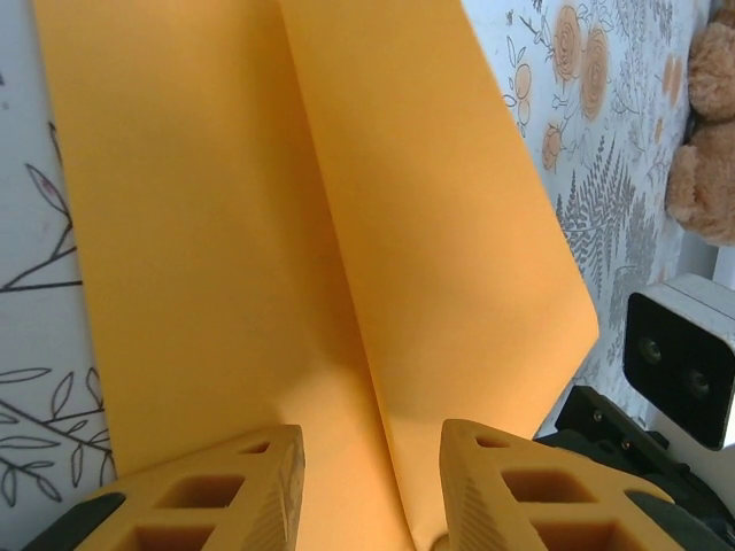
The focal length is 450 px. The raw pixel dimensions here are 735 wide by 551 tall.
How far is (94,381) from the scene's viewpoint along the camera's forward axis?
0.216ft

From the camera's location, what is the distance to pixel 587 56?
0.642ft

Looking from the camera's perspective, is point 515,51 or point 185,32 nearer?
point 185,32

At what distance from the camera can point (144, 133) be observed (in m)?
0.065

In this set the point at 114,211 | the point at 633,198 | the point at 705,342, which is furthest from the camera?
the point at 633,198

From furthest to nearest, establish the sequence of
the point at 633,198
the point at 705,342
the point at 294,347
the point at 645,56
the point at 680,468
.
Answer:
the point at 633,198 → the point at 645,56 → the point at 680,468 → the point at 705,342 → the point at 294,347

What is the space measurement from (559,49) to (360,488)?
6.73 inches

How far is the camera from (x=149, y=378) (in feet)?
0.236

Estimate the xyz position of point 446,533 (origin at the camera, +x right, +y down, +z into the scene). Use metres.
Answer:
(0.026, 0.081, 0.140)

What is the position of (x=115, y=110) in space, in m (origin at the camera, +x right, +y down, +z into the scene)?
(-0.034, -0.023, 0.062)

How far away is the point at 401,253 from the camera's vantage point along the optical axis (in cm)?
9.8

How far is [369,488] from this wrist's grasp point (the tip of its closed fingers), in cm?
3.5

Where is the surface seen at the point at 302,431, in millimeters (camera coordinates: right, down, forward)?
(-13, 34, 100)

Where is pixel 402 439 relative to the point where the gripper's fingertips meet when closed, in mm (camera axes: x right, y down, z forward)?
(9, 8, 24)

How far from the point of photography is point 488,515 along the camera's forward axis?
0.061m

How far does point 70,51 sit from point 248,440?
6.6 cm

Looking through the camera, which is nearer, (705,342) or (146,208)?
(146,208)

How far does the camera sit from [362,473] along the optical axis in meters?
0.118

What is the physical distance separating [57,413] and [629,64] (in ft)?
0.987

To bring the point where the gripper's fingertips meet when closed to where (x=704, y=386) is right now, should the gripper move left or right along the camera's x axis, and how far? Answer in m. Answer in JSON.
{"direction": "right", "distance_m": 0.100}

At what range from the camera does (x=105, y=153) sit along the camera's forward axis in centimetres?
6.2

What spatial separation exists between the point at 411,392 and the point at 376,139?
2.43 inches

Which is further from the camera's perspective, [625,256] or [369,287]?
[625,256]

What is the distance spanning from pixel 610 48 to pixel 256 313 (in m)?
0.227

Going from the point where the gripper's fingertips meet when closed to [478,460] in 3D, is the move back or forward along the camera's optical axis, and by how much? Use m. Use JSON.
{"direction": "back", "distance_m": 0.021}

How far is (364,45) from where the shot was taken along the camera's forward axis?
0.081 m

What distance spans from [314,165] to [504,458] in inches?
2.49
